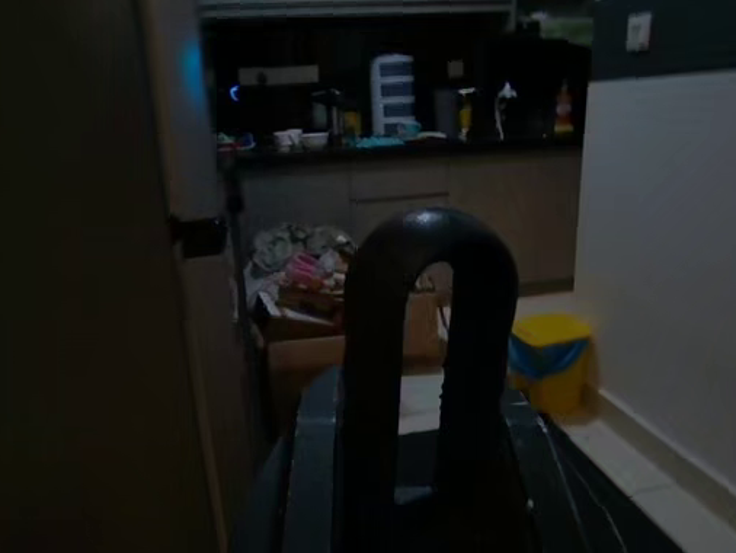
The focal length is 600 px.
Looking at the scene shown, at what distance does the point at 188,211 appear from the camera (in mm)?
645

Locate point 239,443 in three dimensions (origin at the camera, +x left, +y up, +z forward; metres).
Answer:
(0.163, -0.209, 0.730)

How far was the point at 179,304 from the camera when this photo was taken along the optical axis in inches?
25.60

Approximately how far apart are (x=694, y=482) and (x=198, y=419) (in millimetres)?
1254

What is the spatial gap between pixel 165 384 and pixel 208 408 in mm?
60

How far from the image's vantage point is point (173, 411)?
0.685 meters

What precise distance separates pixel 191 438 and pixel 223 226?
0.258 metres

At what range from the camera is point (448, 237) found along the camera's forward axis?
0.075 m

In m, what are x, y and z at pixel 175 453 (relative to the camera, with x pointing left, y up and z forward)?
(0.234, -0.214, 0.700)

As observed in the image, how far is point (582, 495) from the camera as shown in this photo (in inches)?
2.89

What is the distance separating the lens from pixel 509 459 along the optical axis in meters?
0.079

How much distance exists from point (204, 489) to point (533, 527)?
0.731m

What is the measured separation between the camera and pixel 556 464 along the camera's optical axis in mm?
77

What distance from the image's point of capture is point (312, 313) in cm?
171.6

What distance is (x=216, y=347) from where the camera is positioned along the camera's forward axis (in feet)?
2.256

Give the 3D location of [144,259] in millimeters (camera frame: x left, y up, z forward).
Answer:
(240, 18, 628)
